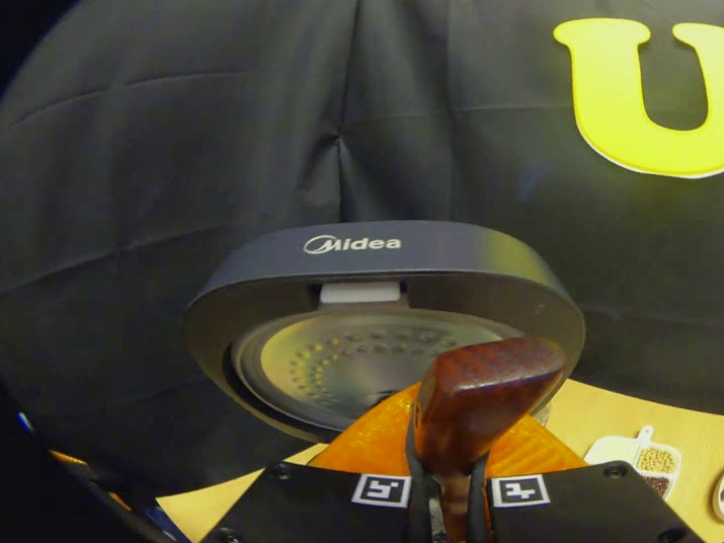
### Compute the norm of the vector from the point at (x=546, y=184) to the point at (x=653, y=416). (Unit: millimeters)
about 526 mm

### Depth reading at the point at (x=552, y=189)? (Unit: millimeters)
about 466 mm

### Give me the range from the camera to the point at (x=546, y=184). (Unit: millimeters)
about 472 mm

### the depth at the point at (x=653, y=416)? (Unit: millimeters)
about 329 mm

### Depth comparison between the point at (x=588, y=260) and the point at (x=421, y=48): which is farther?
the point at (x=421, y=48)

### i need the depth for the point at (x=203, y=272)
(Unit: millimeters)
about 695 mm

